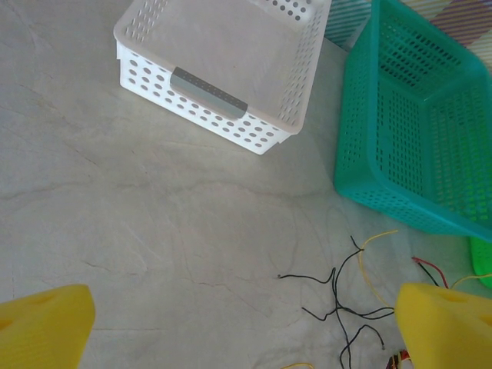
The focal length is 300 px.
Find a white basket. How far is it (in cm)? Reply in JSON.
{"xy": [229, 64], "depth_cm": 42.2}
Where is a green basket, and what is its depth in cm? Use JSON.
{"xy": [480, 249], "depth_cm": 47.6}
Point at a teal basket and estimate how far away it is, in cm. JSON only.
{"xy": [413, 154], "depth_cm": 52.3}
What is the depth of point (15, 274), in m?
0.25
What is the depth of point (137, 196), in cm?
31.5
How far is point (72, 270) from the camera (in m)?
0.27
